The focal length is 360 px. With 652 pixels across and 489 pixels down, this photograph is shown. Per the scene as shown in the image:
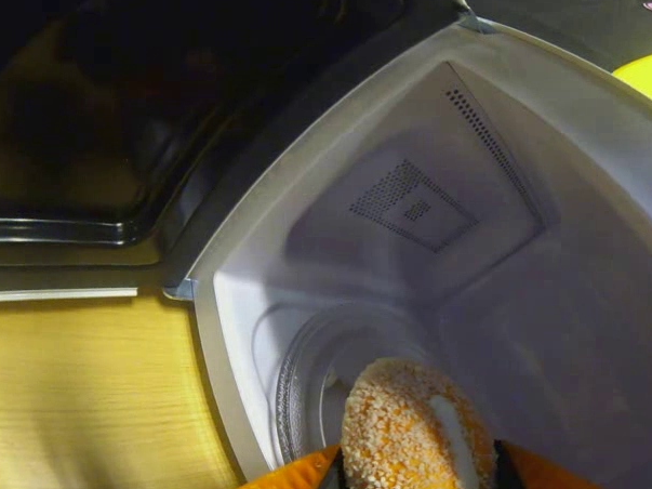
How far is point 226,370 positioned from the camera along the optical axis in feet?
0.504

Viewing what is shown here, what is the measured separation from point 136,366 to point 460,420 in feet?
0.529

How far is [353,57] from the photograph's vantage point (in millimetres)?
130

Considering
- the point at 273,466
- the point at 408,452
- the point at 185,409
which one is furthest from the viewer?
the point at 185,409

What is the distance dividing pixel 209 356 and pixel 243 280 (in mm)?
51

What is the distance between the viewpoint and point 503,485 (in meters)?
0.080

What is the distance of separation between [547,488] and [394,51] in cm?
20.0

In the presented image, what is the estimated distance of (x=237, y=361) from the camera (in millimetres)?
155

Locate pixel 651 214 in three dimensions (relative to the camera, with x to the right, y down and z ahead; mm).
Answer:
(77, -13, 57)

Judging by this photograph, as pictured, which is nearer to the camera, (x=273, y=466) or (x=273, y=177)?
(x=273, y=466)

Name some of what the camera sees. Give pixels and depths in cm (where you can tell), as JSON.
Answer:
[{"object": "crumb-coated doughnut", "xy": [414, 476], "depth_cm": 8.6}, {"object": "microwave door", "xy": [88, 114]}, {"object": "glass turntable", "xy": [309, 368]}, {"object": "wooden table", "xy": [55, 417]}]

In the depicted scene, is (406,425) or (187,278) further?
(187,278)

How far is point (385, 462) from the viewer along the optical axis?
0.092 m

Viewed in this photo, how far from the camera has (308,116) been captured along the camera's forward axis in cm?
14.8

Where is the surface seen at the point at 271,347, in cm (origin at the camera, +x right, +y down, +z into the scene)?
(-3.1, 6.0, 17.5)

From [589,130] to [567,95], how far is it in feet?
0.060

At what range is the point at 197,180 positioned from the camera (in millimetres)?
155

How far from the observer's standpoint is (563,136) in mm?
83
